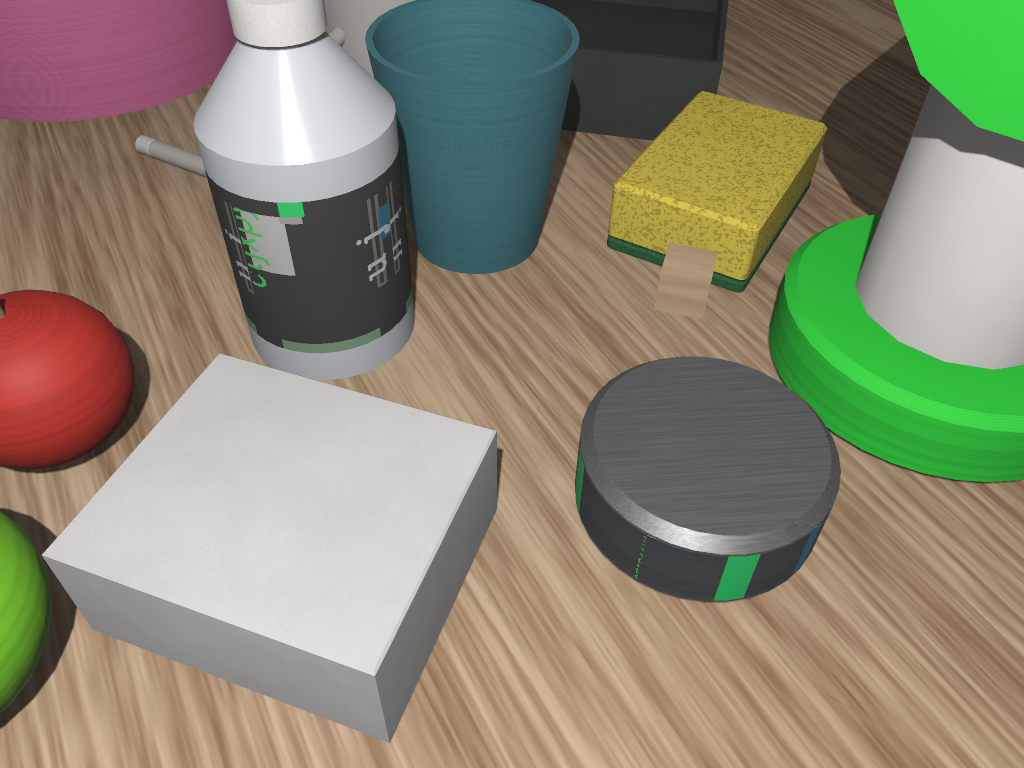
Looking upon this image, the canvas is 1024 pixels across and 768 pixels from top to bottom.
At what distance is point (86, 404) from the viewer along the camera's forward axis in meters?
0.285

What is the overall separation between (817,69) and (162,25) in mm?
398

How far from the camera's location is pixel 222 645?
23.5 centimetres

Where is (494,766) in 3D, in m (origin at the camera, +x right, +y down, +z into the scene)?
(-0.005, 0.107, 0.239)

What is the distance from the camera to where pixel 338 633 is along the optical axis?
21.9 cm

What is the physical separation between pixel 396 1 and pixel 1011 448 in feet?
1.279

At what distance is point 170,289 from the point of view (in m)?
0.383

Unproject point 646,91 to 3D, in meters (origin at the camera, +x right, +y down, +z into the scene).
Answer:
(0.073, -0.159, 0.461)

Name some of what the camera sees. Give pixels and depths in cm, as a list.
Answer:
- can (704,477): 26.7 cm
- cup (475,128): 33.0 cm

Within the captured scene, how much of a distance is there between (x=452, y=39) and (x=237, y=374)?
19.2 centimetres

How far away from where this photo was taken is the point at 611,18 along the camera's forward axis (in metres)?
0.590

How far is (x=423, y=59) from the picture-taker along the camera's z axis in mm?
381

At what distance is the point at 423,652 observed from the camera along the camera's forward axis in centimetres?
25.2

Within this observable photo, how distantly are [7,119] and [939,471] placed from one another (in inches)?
20.18

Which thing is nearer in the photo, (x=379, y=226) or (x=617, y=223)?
(x=379, y=226)

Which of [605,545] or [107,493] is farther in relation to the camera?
[605,545]

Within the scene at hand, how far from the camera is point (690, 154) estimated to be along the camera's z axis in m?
0.401
